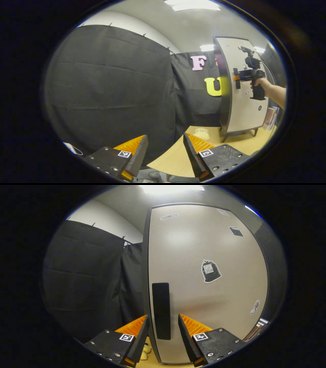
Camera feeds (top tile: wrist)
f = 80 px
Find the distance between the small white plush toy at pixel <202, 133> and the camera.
60.3 cm
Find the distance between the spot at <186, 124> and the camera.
111.6 cm
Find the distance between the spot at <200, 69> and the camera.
116.6 cm
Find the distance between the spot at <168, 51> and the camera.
162.5 cm
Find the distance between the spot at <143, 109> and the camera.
102.9 cm
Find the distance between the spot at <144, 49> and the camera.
117.0 cm
